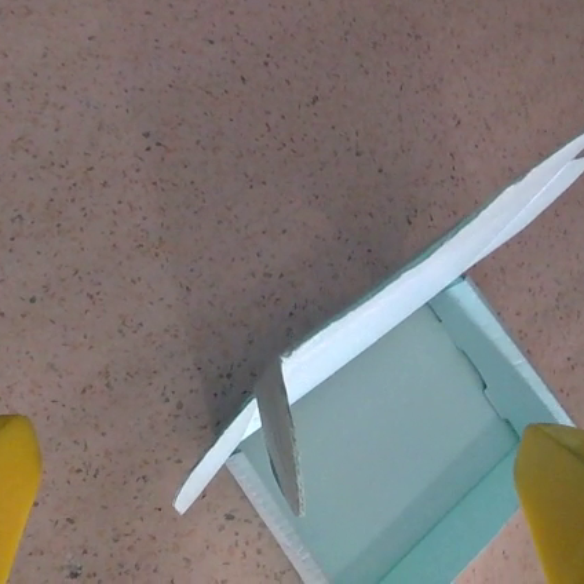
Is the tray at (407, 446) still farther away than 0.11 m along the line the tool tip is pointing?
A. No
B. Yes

B. Yes

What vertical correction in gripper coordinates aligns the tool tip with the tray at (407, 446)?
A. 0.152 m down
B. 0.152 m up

A. 0.152 m down

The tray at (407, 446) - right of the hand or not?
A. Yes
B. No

A. Yes

